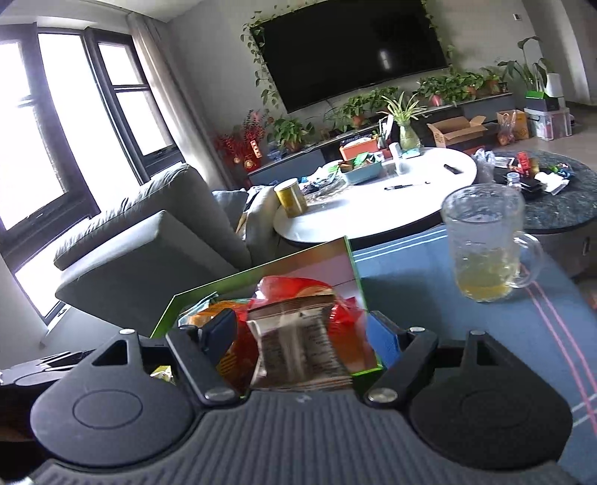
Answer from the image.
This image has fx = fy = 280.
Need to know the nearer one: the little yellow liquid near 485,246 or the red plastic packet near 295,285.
Pretty sure it's the little yellow liquid.
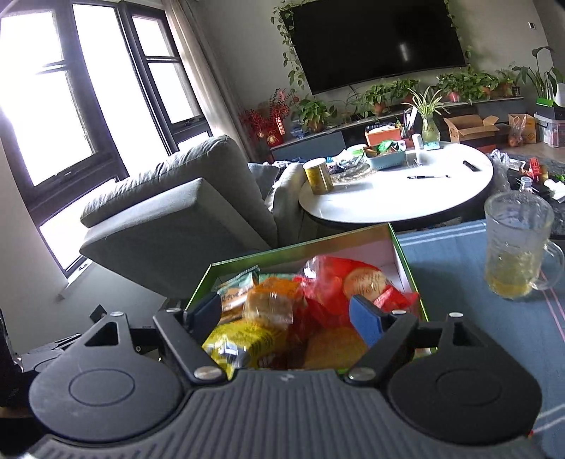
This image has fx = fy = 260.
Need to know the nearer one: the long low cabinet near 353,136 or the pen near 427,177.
Pretty sure it's the pen.
